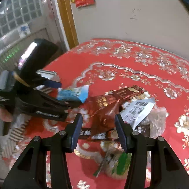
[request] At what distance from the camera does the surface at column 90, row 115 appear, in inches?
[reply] Approximately 7.3 in.
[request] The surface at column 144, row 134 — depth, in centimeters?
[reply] That's 11.3 cm.
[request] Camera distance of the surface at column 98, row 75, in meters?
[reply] Looks like 0.269 m.
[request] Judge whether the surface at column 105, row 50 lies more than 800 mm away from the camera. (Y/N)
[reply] N
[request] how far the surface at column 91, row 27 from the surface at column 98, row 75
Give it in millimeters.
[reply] Close to 508 mm.
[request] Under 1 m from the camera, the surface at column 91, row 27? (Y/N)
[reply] Y
